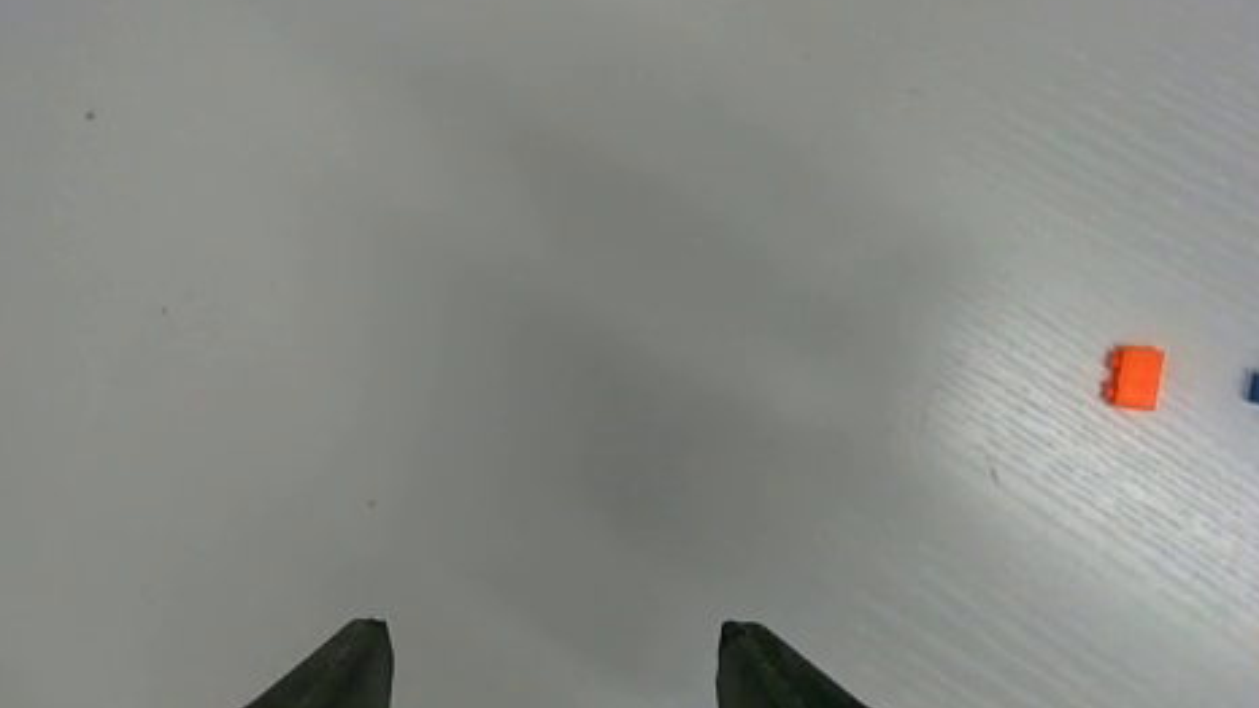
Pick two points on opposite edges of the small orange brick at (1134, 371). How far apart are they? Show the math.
True span ≈ 1.7 cm
Edges: (1130, 410), (1137, 346)
Span in the image = sqrt((1137 - 1130)^2 + (410 - 346)^2) = 64 px
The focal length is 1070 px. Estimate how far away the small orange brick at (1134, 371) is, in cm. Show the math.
Depth = focal length * true span / span in the image = 1070 * 1.7 / 64 = 28.4 cm
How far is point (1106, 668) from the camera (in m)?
0.289
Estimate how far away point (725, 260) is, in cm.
30.3
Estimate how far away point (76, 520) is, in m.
0.380
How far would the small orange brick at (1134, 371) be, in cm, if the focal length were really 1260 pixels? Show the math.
Depth = focal length * true span / span in the image = 1260 * 1.7 / 64 = 33.5 cm
